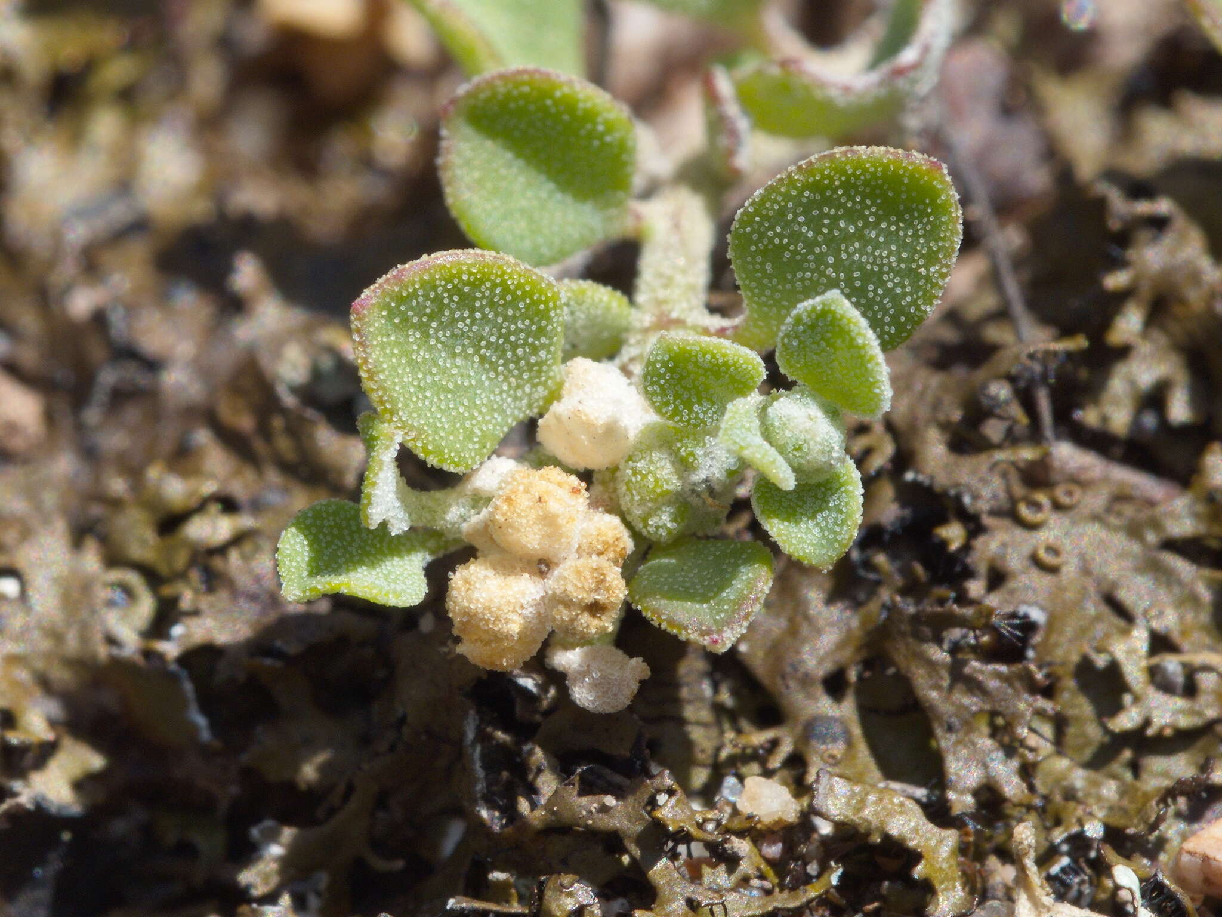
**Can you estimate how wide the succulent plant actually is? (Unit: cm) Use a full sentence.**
The span of the succulent plant from edge to edge is 1.1 cm.

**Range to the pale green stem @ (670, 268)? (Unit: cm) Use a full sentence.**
Looking through the camera, the pale green stem @ (670, 268) is about 2.6 cm away.

